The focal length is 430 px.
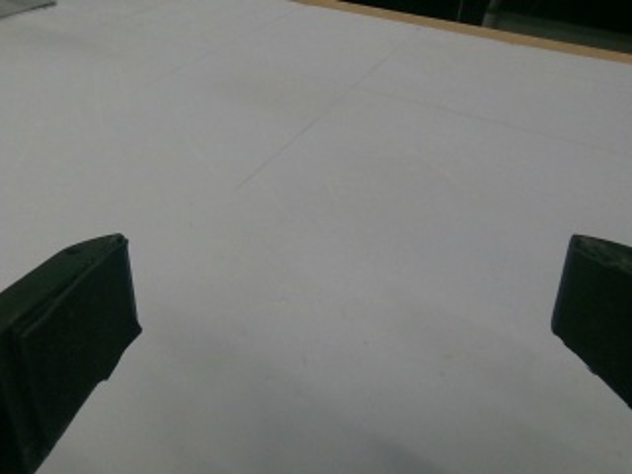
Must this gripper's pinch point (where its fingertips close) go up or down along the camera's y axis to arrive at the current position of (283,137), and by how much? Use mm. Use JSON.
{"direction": "up", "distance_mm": 62}

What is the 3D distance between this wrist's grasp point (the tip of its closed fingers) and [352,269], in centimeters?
5.9

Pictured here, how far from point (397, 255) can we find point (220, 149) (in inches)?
4.46

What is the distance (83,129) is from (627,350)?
258 millimetres

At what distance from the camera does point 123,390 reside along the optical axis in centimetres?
13.0

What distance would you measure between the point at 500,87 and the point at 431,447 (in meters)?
0.261

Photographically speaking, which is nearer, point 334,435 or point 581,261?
point 581,261

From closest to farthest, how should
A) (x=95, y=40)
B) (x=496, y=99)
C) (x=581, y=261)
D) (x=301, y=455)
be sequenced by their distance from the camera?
(x=581, y=261)
(x=301, y=455)
(x=496, y=99)
(x=95, y=40)

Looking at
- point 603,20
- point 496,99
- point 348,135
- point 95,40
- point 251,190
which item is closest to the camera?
point 251,190

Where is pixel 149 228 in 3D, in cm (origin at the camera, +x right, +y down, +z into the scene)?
(-7.1, -0.4, 18.2)

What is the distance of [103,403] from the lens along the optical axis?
0.414ft

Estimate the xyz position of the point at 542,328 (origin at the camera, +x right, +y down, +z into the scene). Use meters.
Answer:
(0.081, 0.033, 0.155)

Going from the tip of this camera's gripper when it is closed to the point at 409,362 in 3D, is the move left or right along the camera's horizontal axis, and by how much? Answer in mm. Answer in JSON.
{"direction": "right", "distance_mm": 24}

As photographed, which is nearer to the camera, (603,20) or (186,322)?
(186,322)

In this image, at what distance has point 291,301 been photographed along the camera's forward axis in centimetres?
15.8

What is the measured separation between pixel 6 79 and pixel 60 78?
34 millimetres

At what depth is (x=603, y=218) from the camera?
20.2 centimetres

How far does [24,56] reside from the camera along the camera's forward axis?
0.307m

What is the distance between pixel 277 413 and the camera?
0.127 m

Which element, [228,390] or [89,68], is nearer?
[228,390]

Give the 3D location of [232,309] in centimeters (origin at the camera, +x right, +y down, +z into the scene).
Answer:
(-3.0, 2.6, 15.4)

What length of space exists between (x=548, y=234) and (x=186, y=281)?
0.156 m

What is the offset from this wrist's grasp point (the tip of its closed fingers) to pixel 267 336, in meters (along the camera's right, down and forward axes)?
(-0.023, 0.028, 0.034)

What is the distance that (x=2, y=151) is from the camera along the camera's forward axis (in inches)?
8.62

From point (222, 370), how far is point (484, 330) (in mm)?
92

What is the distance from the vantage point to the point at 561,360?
0.476 feet

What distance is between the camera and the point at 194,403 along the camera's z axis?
128 millimetres
